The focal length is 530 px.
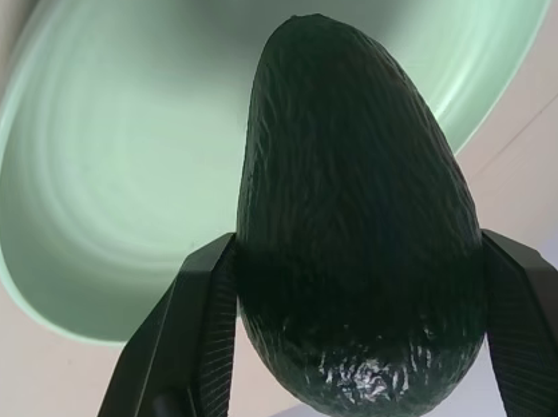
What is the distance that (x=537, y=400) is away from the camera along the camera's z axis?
0.269ft

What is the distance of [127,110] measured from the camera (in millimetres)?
146

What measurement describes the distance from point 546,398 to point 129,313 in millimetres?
147

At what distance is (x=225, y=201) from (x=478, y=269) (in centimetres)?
11.2

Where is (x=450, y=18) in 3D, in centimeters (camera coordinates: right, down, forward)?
(6.4, -7.1, 19.3)

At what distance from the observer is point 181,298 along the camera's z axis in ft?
0.31

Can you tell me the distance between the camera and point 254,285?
0.356ft

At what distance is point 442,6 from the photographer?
0.19 metres

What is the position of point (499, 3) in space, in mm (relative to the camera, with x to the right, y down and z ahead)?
(82, -77, 191)

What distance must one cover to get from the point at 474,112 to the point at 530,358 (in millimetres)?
165

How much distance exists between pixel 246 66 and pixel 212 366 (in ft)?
0.32

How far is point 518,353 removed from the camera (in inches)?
3.57

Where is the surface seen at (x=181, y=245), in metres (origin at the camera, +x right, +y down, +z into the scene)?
(-0.036, 0.014, 0.200)

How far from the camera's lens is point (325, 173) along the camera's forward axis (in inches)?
4.04

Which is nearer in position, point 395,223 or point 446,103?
point 395,223

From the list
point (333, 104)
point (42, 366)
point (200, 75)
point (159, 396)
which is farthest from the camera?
point (42, 366)

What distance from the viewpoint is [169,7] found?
0.13 m

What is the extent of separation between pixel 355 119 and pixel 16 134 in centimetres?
8.5

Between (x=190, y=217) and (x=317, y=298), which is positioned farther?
(x=190, y=217)

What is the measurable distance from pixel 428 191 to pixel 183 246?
0.12 m

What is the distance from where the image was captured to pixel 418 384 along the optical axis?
3.84 inches

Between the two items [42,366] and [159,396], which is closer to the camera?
[159,396]

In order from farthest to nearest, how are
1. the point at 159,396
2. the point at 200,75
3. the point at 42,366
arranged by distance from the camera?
the point at 42,366 > the point at 200,75 > the point at 159,396
